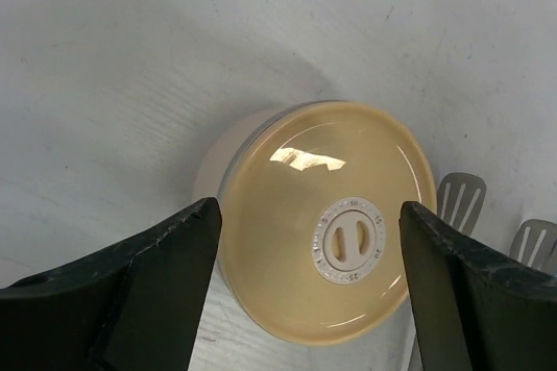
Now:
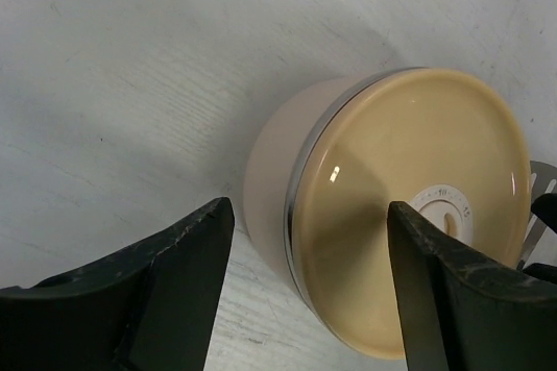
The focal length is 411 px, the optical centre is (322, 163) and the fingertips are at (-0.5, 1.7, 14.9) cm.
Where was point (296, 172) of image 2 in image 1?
[222, 189]
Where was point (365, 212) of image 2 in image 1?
[283, 221]
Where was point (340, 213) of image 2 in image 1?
[259, 221]
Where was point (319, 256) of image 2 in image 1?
[241, 258]
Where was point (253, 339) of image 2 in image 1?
[207, 337]
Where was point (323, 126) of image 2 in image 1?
[244, 151]
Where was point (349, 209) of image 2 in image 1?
[267, 218]
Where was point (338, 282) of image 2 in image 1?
[262, 284]
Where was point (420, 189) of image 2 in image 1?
[333, 201]
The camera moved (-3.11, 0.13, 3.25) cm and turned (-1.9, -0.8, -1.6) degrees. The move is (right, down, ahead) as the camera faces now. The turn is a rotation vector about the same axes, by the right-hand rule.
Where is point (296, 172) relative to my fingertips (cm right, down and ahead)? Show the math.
Match in image 1: (222, 189)
Lens distortion: small
With the camera's turn undone = (222, 189) rotated by (1.9, 0.8, 1.6) degrees = (228, 173)
Disparity in x = 228 - 296 = -68 px
Pixels from centre = 228 - 322 = -94 px
Depth = (focal length * move right - pixels from centre * move ahead) / disparity = (411 * (-3.11) - (-94) * 3.25) / (-68) = (-1278.21 - (-305.5)) / (-68) = -972.71 / (-68) = 14.3 cm
Right of the camera = (x - centre x) * depth / focal length = (296 - 322) * 14.3 / 411 = -0.9 cm
Down from the camera = (y - centre y) * depth / focal length = (172 - 163) * 14.3 / 411 = 0.3 cm
Offset = (right, down, depth) - fingertips = (-0.9, 0.3, 14.3) - (-0.5, 1.7, 14.9) = (-0.4, -1.4, -0.6) cm
Between the fingers? maybe
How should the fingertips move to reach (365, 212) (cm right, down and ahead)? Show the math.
Match in image 1: (283, 221)
Lens distortion: small
With the camera's turn undone = (283, 221) rotated by (1.9, 0.8, 1.6) degrees = (288, 206)
Disparity in x = 288 - 365 = -77 px
Pixels from centre = 288 - 322 = -34 px
Depth = (focal length * move right - pixels from centre * move ahead) / disparity = (411 * (-3.11) - (-34) * 3.25) / (-77) = (-1278.21 - (-110.5)) / (-77) = -1167.71 / (-77) = 15.2 cm
Right of the camera = (x - centre x) * depth / focal length = (365 - 322) * 15.2 / 411 = 1.6 cm
Down from the camera = (y - centre y) * depth / focal length = (212 - 163) * 15.2 / 411 = 1.8 cm
Offset = (right, down, depth) - fingertips = (1.6, 1.8, 15.2) - (-0.5, 1.7, 14.9) = (2.1, 0.1, 0.3) cm
Between the fingers? maybe
